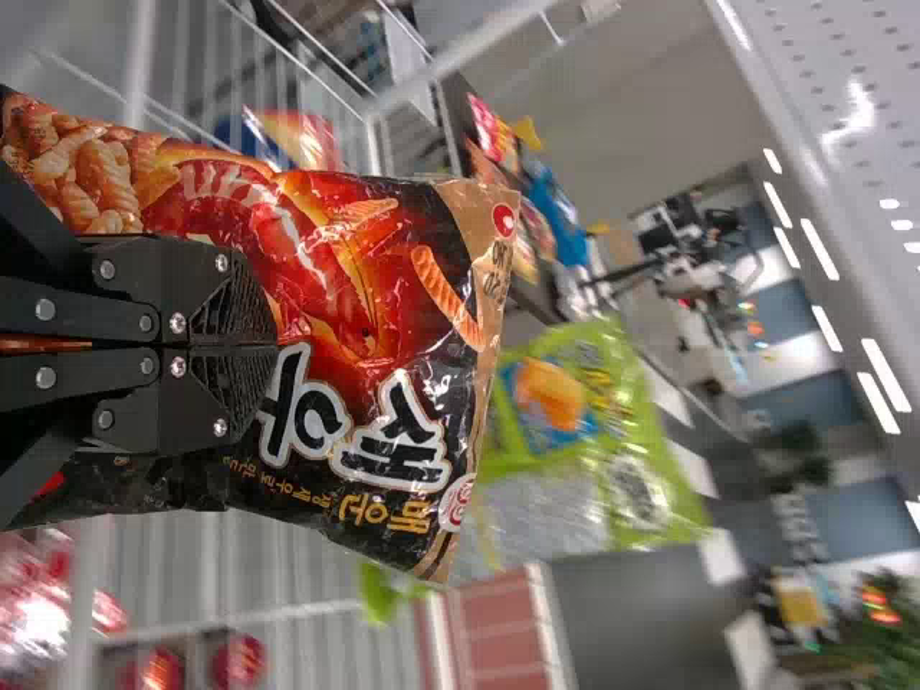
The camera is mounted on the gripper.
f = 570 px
> What is the distance between the camera and the snack bag seen at (577, 434)? A rough figure will do.
~0.37 metres
> Find the true width of the snack bag seen at (577, 434). A rough figure will do.
~0.13 metres
